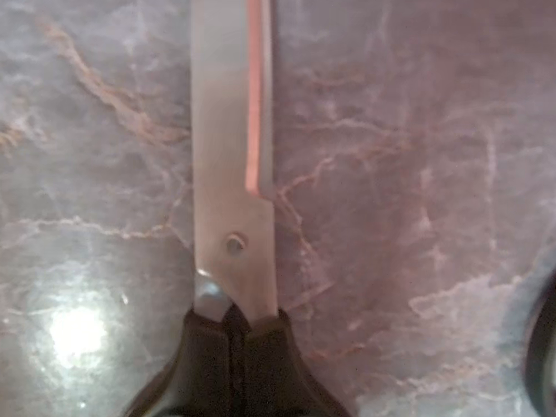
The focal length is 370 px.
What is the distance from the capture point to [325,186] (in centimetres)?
8.4

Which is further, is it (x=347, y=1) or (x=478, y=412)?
(x=478, y=412)

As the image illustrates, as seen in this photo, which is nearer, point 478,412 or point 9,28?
point 9,28

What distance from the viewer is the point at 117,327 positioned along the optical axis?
0.082m

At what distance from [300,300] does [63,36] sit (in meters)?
0.071

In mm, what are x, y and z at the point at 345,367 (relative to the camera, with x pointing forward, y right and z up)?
(95, 17, -38)

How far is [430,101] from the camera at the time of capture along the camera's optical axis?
84 millimetres

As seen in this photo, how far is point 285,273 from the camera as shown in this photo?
86mm

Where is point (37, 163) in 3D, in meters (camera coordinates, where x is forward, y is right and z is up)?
(0.071, -0.049, 0.008)

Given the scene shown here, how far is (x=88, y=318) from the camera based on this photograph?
0.080 m

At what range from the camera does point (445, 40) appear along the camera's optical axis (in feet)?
0.270

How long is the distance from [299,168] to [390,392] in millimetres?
61

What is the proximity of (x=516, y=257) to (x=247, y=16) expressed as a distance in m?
0.080

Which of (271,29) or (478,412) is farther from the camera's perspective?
(478,412)

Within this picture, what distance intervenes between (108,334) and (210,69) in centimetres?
5.9

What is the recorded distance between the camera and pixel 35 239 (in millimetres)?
74

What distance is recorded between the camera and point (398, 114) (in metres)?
0.084

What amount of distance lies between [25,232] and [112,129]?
0.092 feet

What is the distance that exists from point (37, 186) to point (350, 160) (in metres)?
0.066

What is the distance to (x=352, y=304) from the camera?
0.091m

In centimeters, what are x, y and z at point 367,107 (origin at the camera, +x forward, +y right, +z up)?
(8.2, 1.8, 1.9)
